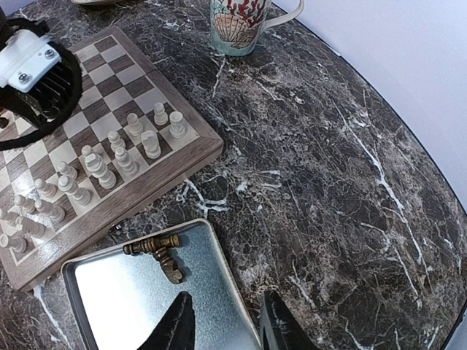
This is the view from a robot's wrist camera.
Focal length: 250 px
Report the distance the board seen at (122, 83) lies ahead of the fingertips along the gripper's heading. Report lengths in centimeters. A rough figure will do. Just the number.

25

Must the jaws be moved left so they line up with the mug? Reply YES or NO.

NO

What is the depth gap between the gripper fingertips and the mug, along the approach direction only in centimeters? A rough figure will do. Just the number.

30

For the fingers to point straight at the board, how much horizontal and vertical travel is needed in centimeters? A rough figure will do. Just the number. Count right and up as positive.

(-14, +7)

How much up-down offset separates the mug from the TCP's approach line in the tool frame in centimeters? A rough figure will do. Just the number. Positive means up.

+15

